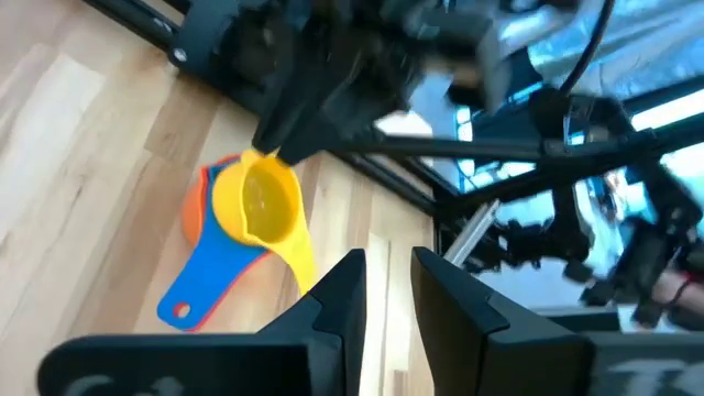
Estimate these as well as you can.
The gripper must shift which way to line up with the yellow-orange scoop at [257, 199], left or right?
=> left
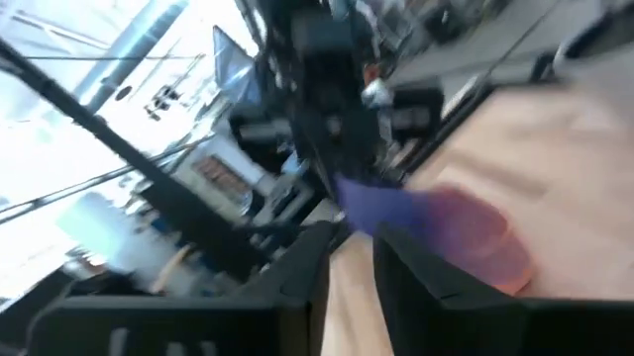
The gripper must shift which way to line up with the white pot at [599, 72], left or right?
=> right
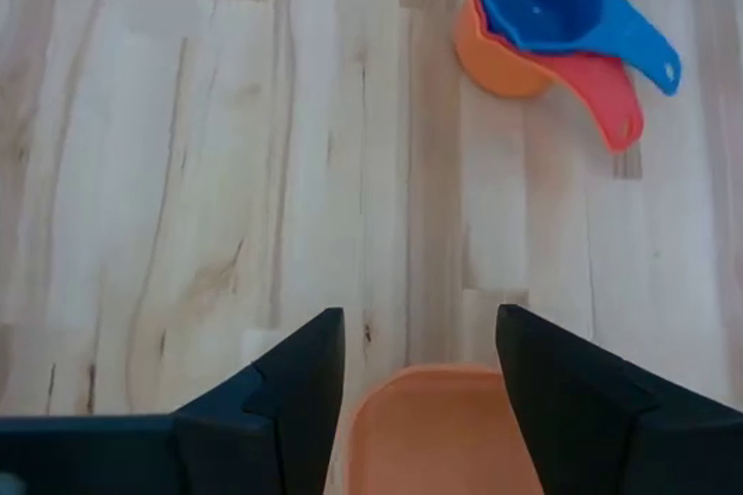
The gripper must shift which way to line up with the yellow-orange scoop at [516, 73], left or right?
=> right
